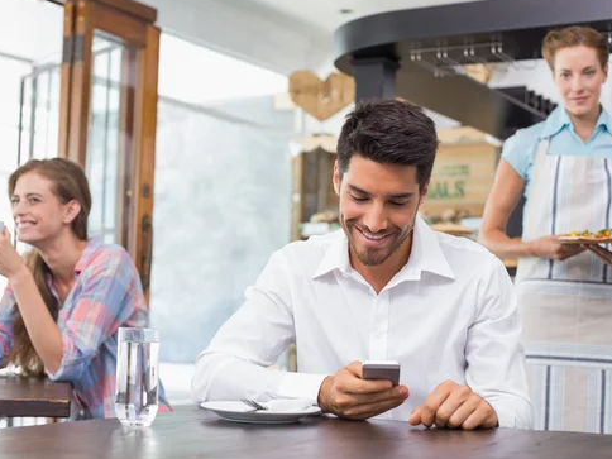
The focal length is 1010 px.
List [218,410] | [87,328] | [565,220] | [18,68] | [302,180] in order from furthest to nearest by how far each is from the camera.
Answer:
[302,180]
[18,68]
[565,220]
[87,328]
[218,410]

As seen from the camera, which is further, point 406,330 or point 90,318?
point 90,318

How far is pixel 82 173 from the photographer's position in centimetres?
322

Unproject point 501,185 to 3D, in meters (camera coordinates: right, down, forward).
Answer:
(0.64, -0.14, 3.31)

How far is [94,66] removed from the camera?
191 inches

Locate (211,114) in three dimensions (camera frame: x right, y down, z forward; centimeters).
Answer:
(-85, -104, 913)

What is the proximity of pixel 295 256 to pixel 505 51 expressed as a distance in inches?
78.7

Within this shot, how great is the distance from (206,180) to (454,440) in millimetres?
8228

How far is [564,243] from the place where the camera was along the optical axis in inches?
118

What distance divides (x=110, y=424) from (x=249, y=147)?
8147 millimetres

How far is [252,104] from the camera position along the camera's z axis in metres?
9.57

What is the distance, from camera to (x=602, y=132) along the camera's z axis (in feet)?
10.6

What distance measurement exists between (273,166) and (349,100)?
1712mm

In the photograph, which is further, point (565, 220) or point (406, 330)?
point (565, 220)

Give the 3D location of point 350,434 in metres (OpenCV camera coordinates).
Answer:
(0.07, 0.31, 1.52)

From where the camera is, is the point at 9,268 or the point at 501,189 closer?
the point at 9,268

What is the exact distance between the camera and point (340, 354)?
2.08 metres

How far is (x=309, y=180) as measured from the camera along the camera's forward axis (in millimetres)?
8792

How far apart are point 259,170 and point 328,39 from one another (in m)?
1.40

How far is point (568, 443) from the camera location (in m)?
1.49

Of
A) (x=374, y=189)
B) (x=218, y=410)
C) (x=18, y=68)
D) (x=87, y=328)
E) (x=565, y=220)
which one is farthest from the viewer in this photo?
(x=18, y=68)

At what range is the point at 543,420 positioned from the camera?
3266 mm

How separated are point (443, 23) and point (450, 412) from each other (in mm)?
2367
